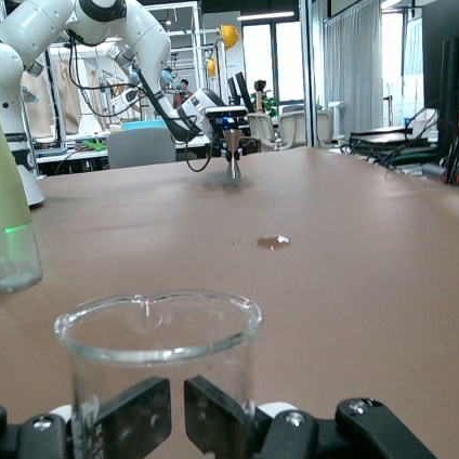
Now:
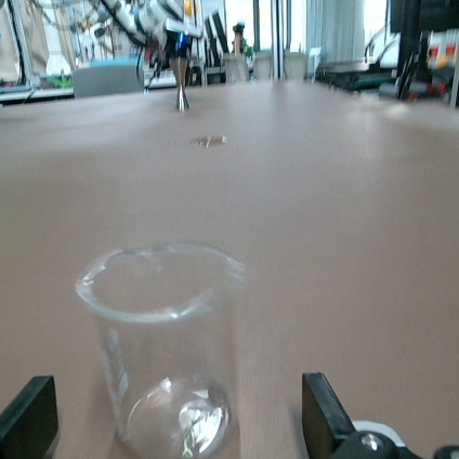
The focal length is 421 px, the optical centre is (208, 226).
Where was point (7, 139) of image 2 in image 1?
[66, 227]
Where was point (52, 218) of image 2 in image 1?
hidden
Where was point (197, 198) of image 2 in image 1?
[291, 333]
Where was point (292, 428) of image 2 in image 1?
out of view
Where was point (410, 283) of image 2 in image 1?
out of view
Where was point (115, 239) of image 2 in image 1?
hidden
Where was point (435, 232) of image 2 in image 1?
out of view
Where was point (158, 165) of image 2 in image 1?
[233, 277]
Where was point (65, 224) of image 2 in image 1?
hidden
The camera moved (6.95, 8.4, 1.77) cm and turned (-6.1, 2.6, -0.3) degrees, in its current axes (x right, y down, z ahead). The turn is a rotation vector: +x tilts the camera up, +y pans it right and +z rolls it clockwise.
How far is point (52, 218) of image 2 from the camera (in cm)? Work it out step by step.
Match in image 1: hidden, so can't triangulate
Depth ≈ 36.8 cm
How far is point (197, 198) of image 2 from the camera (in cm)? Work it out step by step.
Match in image 1: (291, 333)
Lens distortion: small
Without the rotation = (291, 333) rotated by (6.1, -2.6, 0.3) degrees = (269, 286)
Shift in y = 286 − 198 = 88 px
Pixels from centre = 286 − 226 = 60 px
Depth = (focal length × move down − pixels from centre × move ahead) / shift = (421 × 8.4 − 60 × 1.77) / 88 = (3536.4 − 106.2) / 88 = 3430.2 / 88 = 39.0 cm
